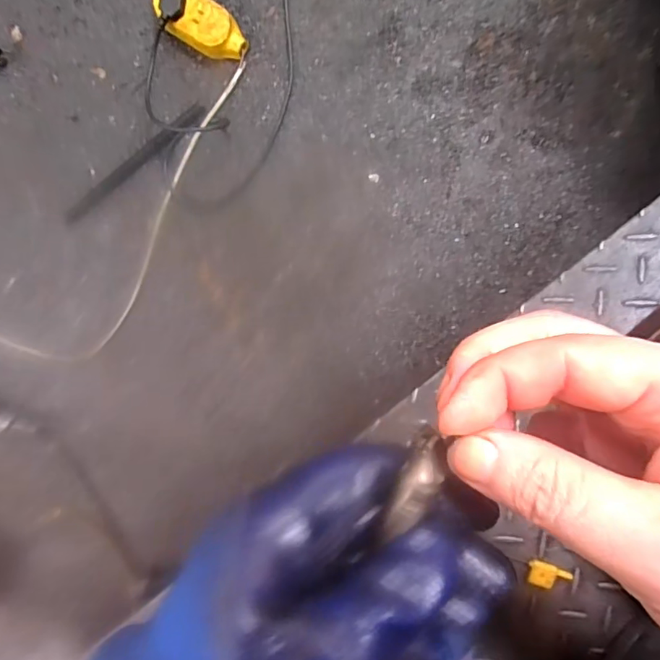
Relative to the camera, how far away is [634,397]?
0.145 m

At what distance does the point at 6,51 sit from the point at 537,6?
2.295 feet

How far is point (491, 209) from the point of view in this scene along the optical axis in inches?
25.18

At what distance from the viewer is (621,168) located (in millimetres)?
628

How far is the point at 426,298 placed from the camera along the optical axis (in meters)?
0.661

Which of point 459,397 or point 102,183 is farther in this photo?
point 102,183

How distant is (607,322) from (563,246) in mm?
287

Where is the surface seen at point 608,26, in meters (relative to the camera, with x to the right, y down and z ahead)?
(0.346, -0.379, 0.618)

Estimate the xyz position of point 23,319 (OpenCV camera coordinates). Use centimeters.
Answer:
(-46.8, -1.6, 72.5)

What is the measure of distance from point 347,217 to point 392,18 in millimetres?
256

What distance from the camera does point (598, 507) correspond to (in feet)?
0.447

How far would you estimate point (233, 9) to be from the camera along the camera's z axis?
0.627 m

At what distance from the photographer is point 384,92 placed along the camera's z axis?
635 mm

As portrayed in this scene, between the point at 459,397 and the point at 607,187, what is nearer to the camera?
the point at 459,397

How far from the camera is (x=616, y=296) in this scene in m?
0.388

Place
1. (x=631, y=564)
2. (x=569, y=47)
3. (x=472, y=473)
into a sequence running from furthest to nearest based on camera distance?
(x=569, y=47) → (x=472, y=473) → (x=631, y=564)

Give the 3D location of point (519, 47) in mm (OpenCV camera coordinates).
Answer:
(240, -360, 626)

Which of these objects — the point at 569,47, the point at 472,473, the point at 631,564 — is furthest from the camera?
the point at 569,47

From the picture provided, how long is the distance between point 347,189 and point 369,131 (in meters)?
0.079

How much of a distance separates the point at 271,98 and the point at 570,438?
1.940 ft

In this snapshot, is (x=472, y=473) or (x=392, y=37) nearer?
(x=472, y=473)

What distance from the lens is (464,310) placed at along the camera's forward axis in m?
0.659

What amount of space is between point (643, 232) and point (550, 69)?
1.144ft
